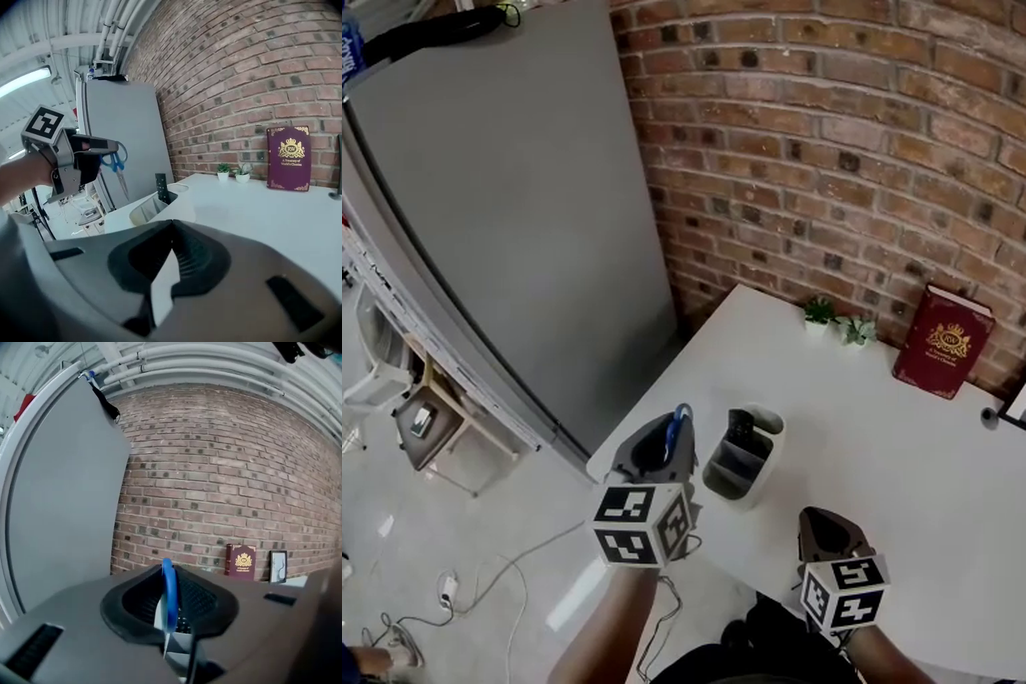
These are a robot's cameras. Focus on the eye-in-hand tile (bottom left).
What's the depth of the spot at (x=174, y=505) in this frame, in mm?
Roughly 604 mm from the viewpoint.
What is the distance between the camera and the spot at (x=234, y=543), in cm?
53.7 cm, roughly.
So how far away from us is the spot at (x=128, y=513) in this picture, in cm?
Approximately 64.1 cm.
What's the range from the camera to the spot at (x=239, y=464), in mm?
The depth is 575 mm.
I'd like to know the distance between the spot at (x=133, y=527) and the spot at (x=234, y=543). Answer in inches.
23.7 in or so.
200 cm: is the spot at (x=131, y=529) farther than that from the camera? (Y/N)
N
